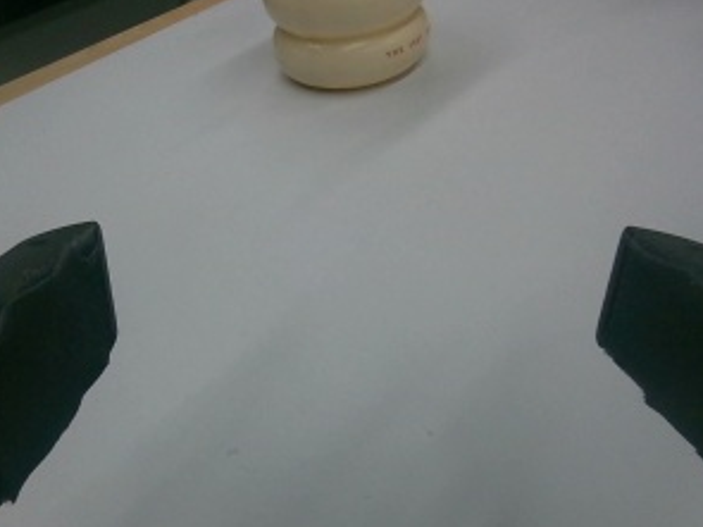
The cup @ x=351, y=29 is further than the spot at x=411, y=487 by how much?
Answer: Roughly 144 millimeters
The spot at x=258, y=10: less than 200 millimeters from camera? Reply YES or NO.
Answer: NO
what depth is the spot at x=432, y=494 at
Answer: Roughly 151 millimeters
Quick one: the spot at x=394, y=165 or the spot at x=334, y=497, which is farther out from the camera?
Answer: The spot at x=394, y=165
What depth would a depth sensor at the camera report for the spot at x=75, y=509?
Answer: Roughly 155 millimeters
